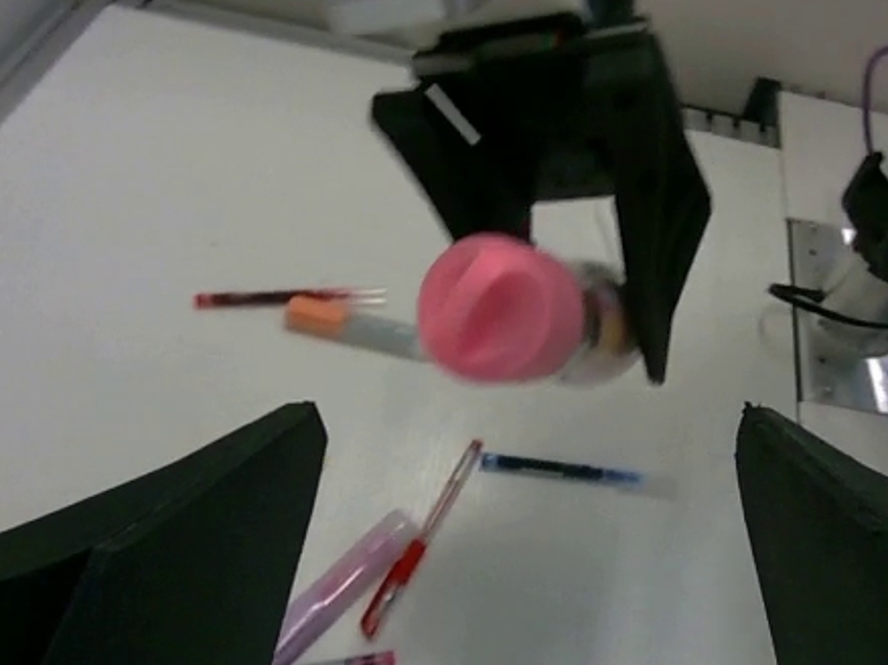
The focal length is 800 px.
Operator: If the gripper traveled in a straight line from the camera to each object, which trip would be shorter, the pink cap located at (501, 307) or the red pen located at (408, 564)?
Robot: the pink cap
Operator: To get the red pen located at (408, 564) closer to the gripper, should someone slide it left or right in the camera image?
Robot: right
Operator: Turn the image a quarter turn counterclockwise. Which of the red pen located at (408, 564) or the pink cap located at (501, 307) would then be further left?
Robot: the pink cap
